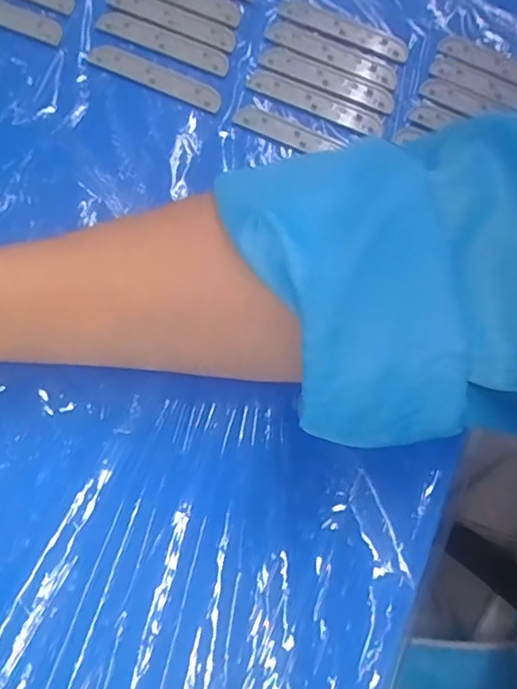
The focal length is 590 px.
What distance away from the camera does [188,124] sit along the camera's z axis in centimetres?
31.5

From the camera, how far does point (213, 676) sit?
232mm

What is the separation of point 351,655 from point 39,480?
0.149 metres

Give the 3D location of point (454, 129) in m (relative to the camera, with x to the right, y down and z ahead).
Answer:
(0.076, -0.084, 0.227)

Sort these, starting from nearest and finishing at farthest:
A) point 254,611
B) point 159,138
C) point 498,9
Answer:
point 254,611
point 159,138
point 498,9

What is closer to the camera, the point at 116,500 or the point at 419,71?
the point at 116,500

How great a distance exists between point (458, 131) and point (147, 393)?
165 mm

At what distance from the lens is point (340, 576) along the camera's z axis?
0.245 meters

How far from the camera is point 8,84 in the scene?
12.36 inches

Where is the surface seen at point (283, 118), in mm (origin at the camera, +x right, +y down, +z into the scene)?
(14, -122, 316)

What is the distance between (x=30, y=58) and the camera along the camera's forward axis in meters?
0.321

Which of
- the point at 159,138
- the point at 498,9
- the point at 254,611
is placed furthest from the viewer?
the point at 498,9

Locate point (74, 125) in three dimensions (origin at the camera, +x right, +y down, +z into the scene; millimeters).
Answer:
(-96, -115, 308)

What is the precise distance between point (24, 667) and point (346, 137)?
0.289m

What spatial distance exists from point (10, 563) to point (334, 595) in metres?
0.135

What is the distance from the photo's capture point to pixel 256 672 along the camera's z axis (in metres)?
0.232

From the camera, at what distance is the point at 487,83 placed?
330 mm

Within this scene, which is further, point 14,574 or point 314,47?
point 314,47

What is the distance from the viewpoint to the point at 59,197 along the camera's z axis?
0.290m

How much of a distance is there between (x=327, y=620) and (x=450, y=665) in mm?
211

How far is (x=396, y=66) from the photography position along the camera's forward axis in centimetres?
33.0

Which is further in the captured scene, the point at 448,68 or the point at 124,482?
the point at 448,68
